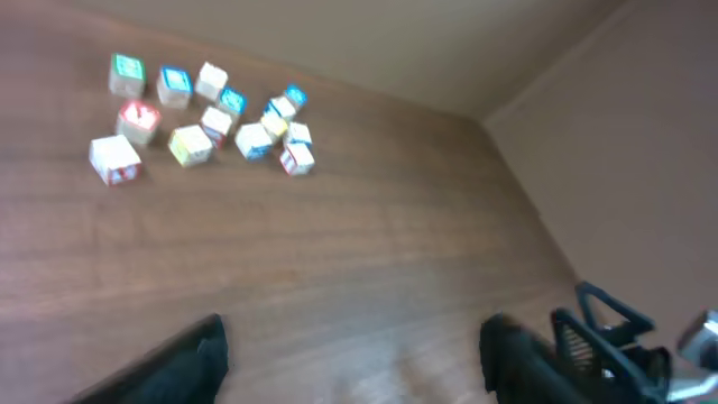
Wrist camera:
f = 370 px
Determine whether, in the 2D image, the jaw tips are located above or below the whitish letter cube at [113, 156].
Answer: below
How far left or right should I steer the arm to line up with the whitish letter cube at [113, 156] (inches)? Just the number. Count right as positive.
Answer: -9
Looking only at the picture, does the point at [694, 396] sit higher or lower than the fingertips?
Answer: lower
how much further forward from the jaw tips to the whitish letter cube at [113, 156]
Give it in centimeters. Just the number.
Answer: 25
